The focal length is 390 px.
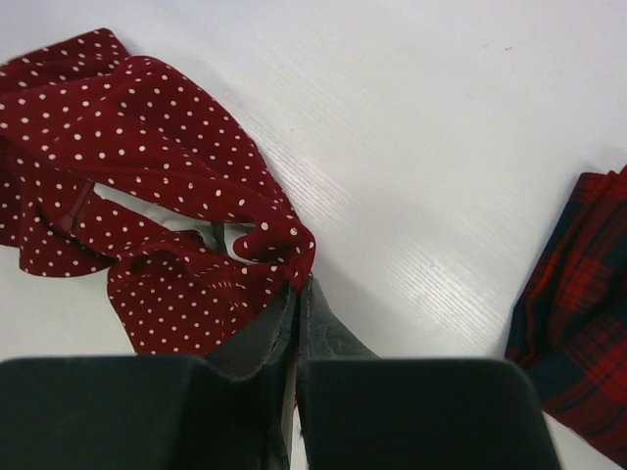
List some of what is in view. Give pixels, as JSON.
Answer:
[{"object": "cloth", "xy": [148, 127]}]

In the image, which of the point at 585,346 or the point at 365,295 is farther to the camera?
the point at 365,295

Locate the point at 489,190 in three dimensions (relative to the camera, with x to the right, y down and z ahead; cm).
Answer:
(14.1, -3.8, 31.2)

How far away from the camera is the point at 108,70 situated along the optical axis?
12.23 inches

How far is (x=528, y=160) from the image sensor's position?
310mm

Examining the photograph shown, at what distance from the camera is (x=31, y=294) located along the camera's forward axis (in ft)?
1.146

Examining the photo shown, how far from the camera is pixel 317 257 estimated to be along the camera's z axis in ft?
1.058

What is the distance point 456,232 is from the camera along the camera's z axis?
1.025 feet

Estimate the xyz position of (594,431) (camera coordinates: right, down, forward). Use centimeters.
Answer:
(19.1, 13.3, 26.2)

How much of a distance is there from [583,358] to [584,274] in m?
0.058

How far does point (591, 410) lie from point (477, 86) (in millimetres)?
255

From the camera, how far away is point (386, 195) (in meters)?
0.320

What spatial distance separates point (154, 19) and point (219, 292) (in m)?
0.263

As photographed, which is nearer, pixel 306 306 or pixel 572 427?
pixel 306 306

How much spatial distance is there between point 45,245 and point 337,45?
0.948ft

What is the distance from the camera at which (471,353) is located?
30.5cm

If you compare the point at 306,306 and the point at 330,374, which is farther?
the point at 306,306

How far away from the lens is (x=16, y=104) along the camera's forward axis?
0.241m
